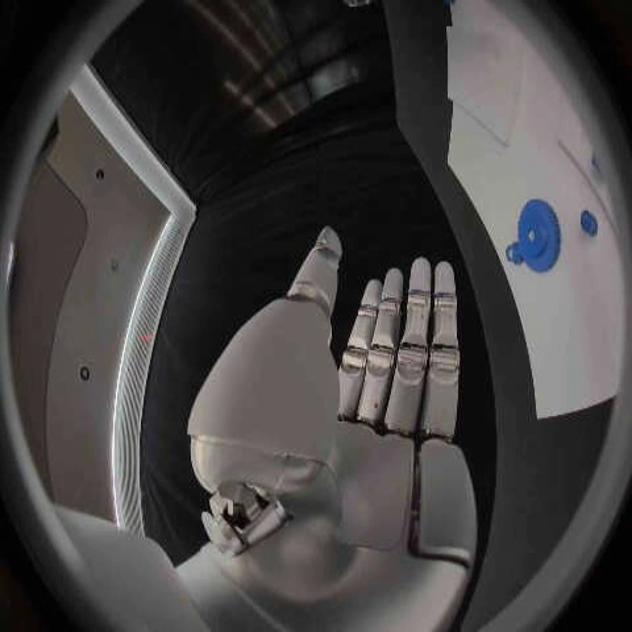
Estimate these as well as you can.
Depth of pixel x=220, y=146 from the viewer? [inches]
Roughly 41.6 inches from the viewpoint.
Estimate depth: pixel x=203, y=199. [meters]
1.448 meters.
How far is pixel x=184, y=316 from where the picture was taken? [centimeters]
I'd estimate 106.2 centimeters.
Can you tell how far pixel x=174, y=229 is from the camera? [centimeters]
Looks like 134.1 centimeters.
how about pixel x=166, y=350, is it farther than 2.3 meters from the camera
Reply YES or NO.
NO
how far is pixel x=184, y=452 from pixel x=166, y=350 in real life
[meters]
Close to 0.643 meters.
